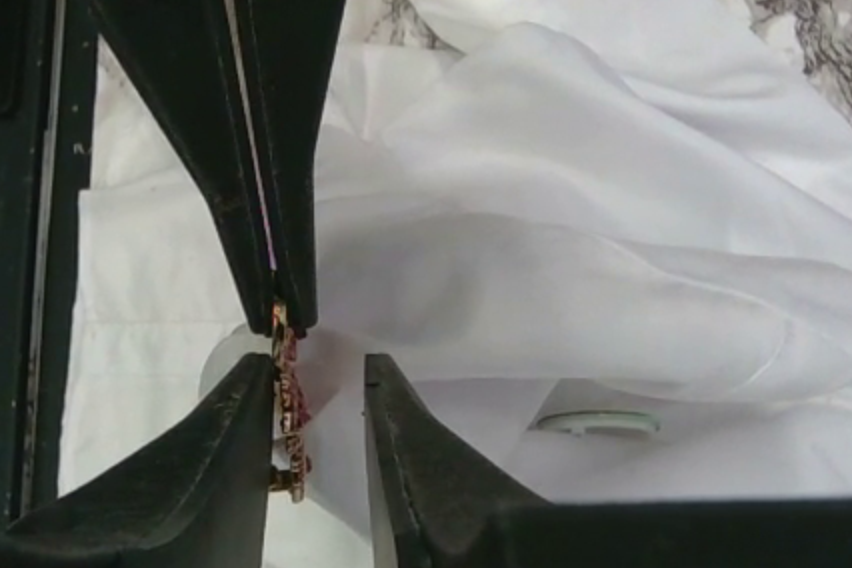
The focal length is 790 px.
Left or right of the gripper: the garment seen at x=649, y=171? Right
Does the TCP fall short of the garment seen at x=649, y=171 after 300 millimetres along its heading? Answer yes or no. No
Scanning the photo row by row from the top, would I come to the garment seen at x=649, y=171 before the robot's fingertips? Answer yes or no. Yes
